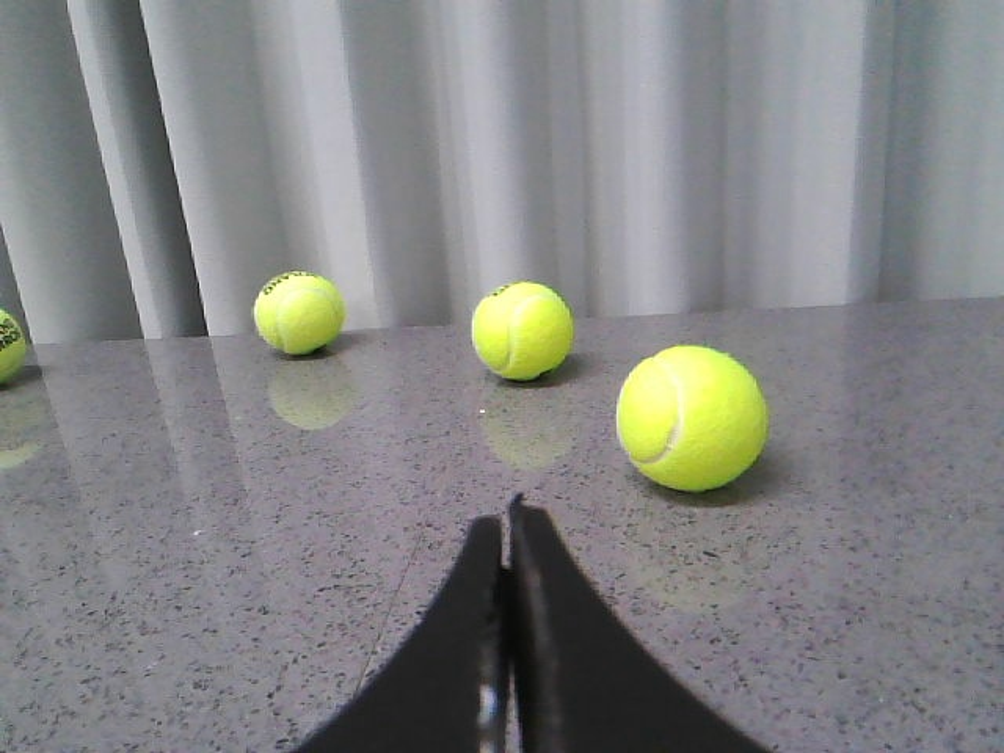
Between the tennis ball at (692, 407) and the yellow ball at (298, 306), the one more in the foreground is the tennis ball.
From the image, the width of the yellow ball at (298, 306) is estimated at 6.9 cm.
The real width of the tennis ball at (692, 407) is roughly 6.6 cm.
